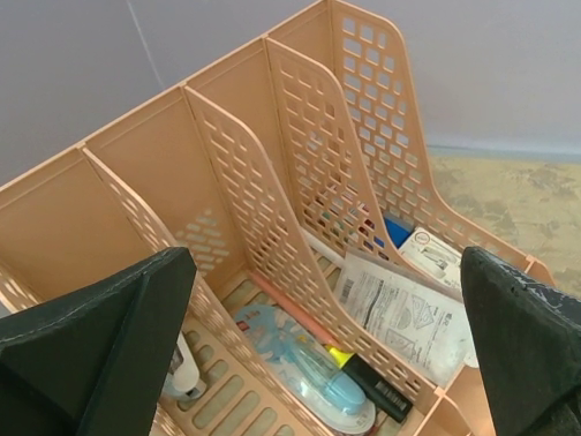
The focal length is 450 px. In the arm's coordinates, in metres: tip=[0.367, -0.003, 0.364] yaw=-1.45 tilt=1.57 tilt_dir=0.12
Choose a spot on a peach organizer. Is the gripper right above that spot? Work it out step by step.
Peach organizer: pixel (261, 151)
Going straight down, the gripper lands: below the picture
Offset right in the picture ≈ -0.050 m
Offset up in the picture ≈ 0.136 m
Picture right, in the arm's axes = (cos(yaw), sin(yaw)) = (cos(-1.45), sin(-1.45)) = (0.121, -0.993)
Picture up, in the arm's axes = (-sin(yaw), cos(yaw)) = (0.993, 0.121)
Move = offset right * picture right + offset up * picture up = -0.050 * (0.121, -0.993) + 0.136 * (0.993, 0.121) = (0.129, 0.066) m
Target = tip + move = (0.367, -0.003) + (0.129, 0.066) = (0.496, 0.063) m
Length of the move = sqrt(0.129^2 + 0.066^2) = 0.145 m
Lined up (within 0.02 m)? 0.145 >= 0.02, so no
